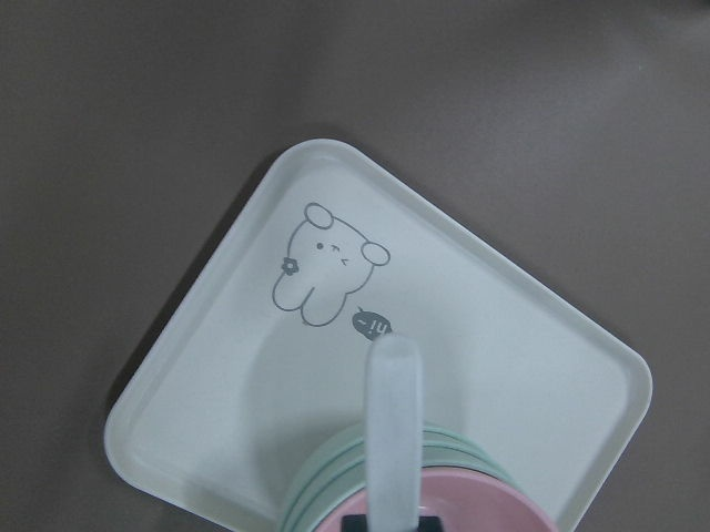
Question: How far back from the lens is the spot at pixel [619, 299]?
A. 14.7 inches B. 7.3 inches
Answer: A. 14.7 inches

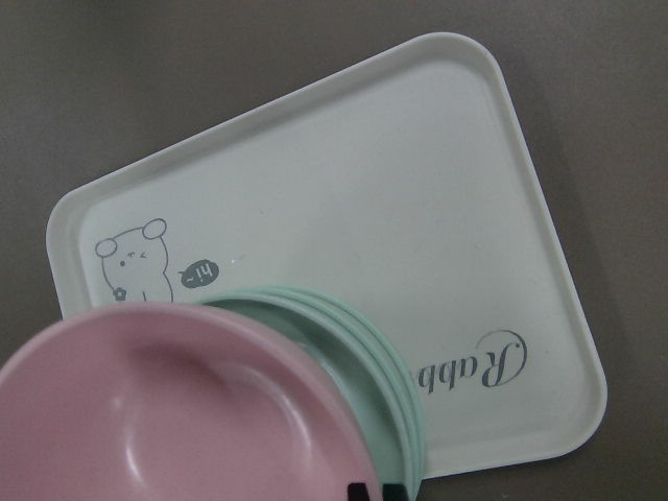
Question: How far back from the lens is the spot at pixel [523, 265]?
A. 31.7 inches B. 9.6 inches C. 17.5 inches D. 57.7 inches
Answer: B. 9.6 inches

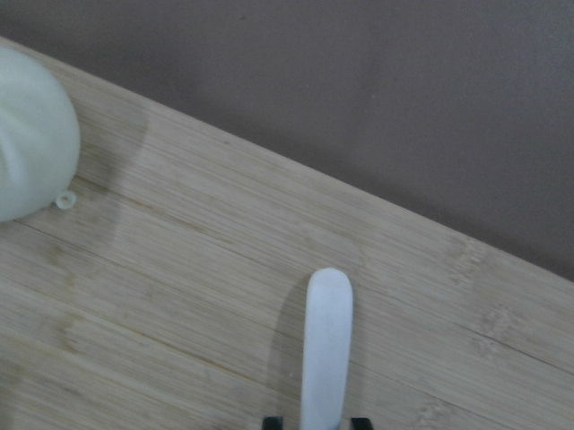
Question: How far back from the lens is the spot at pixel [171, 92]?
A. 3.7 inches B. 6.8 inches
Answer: B. 6.8 inches

